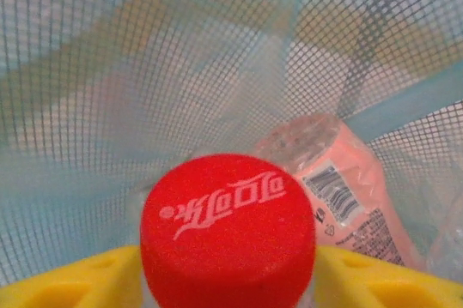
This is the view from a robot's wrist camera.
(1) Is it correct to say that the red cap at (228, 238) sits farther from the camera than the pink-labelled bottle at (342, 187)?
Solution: No.
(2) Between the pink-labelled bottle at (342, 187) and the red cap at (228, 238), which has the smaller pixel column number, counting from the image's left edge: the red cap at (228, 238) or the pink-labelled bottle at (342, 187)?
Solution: The red cap.
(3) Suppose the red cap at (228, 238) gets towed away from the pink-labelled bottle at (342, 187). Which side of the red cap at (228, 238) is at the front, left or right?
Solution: Left.
